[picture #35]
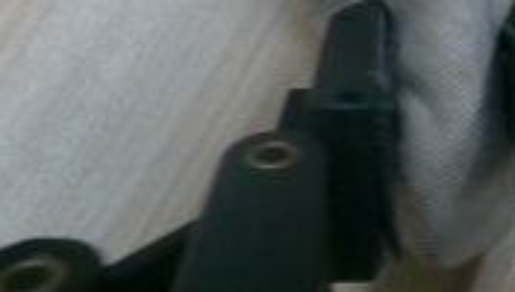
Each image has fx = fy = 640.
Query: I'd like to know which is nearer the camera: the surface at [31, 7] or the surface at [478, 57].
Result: the surface at [478, 57]
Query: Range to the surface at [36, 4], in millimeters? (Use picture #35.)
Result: 121 mm
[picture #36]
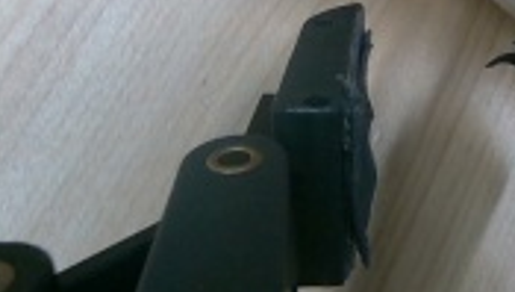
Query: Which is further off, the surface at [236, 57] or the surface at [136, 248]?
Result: the surface at [236, 57]
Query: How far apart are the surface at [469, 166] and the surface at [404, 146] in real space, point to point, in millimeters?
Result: 12 mm
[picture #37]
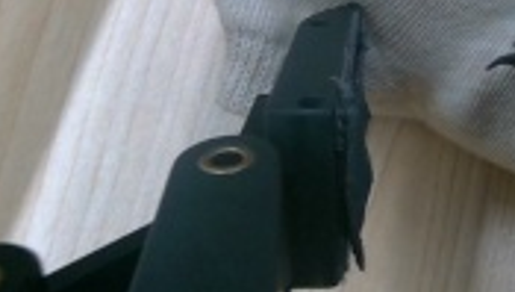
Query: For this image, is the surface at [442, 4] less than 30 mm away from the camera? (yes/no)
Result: no
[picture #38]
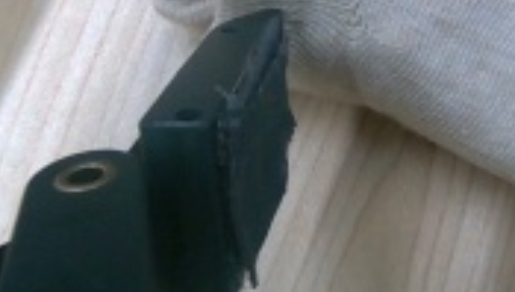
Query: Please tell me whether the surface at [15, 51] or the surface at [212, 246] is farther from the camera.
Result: the surface at [15, 51]
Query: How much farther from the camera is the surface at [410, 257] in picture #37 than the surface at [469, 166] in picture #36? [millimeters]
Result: 23 mm
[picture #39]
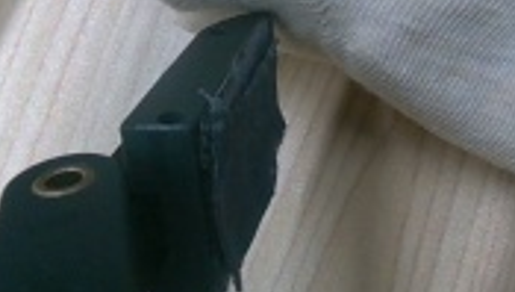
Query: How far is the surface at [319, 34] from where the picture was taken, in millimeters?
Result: 90 mm
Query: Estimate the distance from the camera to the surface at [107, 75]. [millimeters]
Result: 134 mm
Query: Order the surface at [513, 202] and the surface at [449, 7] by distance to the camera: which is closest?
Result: the surface at [449, 7]
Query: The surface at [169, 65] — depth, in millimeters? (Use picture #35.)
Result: 116 mm
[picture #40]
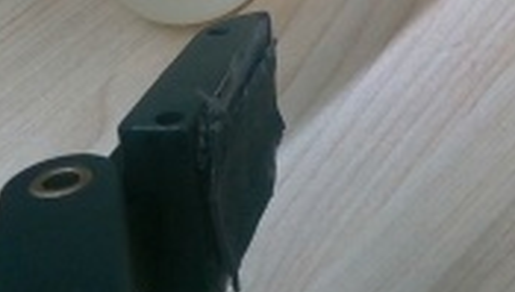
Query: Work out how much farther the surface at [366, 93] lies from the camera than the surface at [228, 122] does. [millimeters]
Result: 106 mm
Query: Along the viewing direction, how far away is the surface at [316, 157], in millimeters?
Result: 174 mm
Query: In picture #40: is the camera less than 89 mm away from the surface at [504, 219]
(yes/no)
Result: no
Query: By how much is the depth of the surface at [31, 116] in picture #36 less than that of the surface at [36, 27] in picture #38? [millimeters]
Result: 27 mm
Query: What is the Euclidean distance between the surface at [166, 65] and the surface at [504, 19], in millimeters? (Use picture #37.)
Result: 94 mm
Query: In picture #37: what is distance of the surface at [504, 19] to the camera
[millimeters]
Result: 85 mm
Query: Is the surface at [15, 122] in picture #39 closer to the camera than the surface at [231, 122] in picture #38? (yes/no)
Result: no
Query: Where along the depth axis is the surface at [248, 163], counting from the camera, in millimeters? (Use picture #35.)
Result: 73 mm
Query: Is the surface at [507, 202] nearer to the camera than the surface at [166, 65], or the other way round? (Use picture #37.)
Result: the surface at [507, 202]
